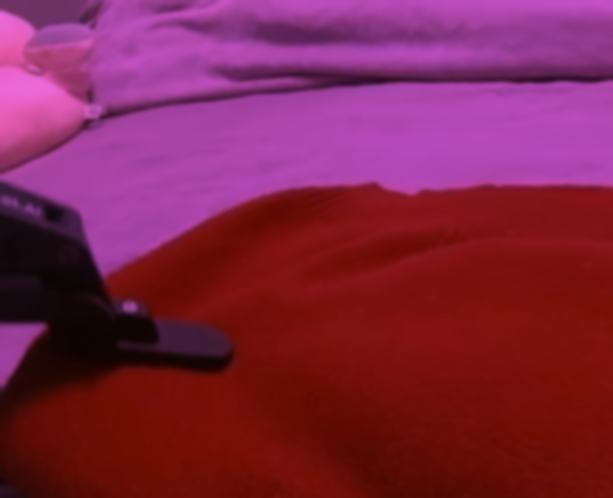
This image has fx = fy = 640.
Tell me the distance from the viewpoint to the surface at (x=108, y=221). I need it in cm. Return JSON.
{"value_cm": 46.6}

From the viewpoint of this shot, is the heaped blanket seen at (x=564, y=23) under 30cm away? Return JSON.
{"value": false}

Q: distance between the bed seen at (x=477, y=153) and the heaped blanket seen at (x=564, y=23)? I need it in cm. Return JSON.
{"value_cm": 25.6}

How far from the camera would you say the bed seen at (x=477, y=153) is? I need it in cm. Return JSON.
{"value_cm": 42.7}

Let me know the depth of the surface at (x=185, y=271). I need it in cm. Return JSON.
{"value_cm": 25.9}

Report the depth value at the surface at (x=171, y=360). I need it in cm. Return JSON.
{"value_cm": 19.8}

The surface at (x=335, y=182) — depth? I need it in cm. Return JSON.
{"value_cm": 42.7}

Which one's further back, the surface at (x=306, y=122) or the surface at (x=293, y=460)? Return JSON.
{"value": "surface at (x=306, y=122)"}

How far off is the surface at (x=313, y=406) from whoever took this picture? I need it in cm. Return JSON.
{"value_cm": 17.0}

